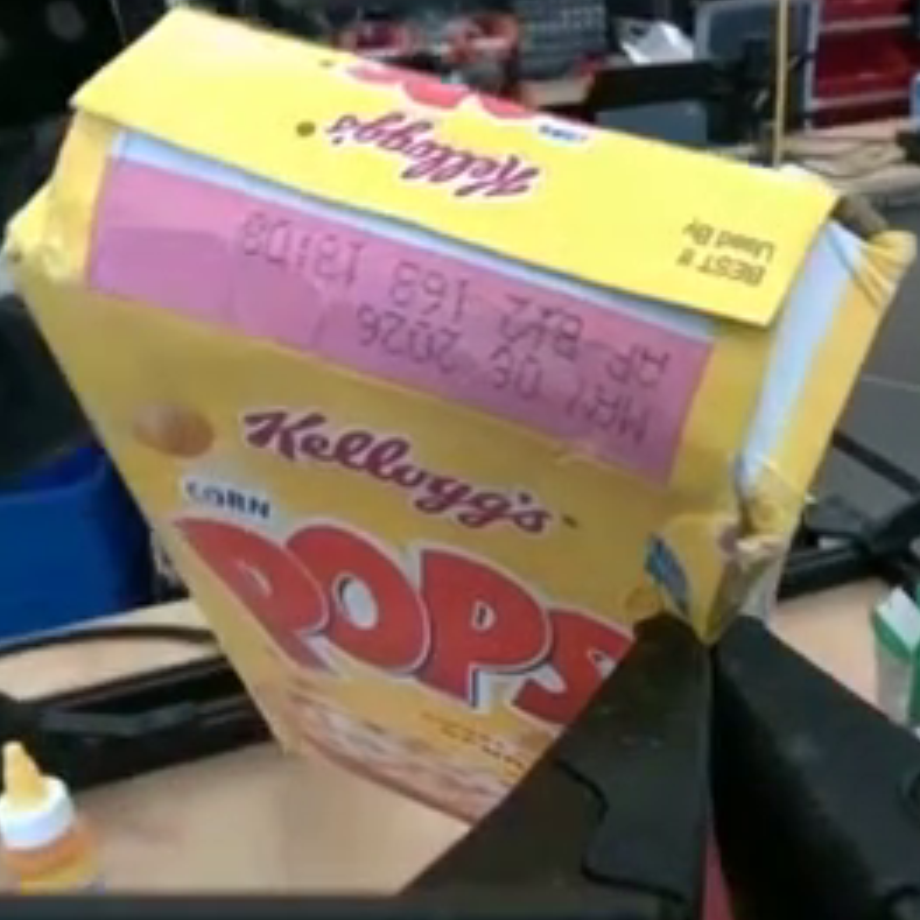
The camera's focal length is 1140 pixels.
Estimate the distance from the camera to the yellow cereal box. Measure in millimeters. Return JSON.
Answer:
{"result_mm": 102}
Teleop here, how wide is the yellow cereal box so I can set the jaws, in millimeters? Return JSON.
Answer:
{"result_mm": 81}
